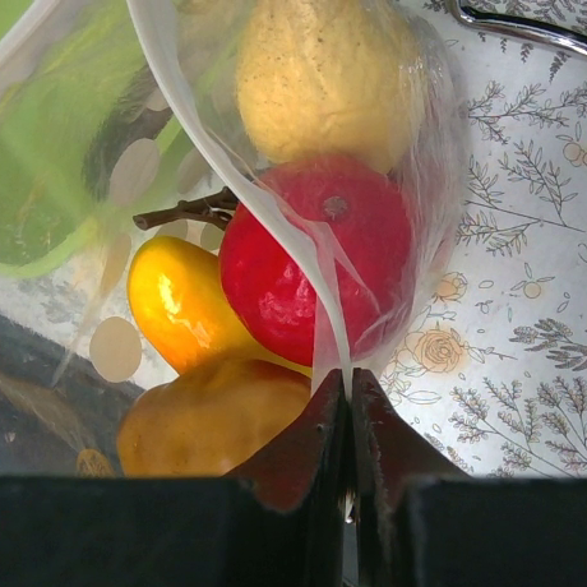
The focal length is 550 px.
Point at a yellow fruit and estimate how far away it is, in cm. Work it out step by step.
Location: (327, 64)
Edges: (236, 86), (423, 86)
Size in pixels = 423 - 236 = 187 px
Physical size ≈ 6.7 cm
Distance from the camera = focal length * physical size / size in pixels = 550 * 6.7 / 187 = 19.7 cm
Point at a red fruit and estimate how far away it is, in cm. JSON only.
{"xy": [338, 194], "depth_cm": 16.8}
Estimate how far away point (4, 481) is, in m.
0.034
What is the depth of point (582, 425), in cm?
31.0
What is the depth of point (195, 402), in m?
0.199
